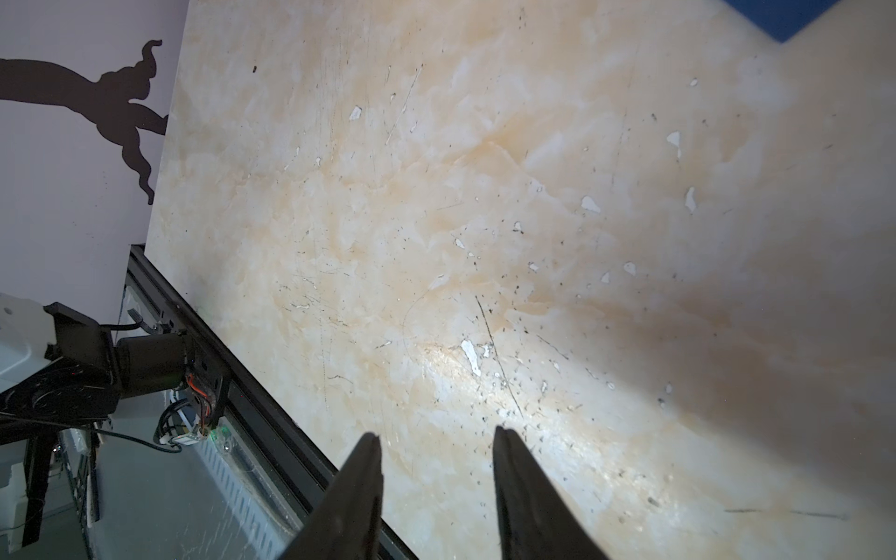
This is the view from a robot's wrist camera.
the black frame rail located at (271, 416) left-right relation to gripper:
Left.
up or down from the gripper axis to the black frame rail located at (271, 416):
Down.
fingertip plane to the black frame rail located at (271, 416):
14.8 centimeters.
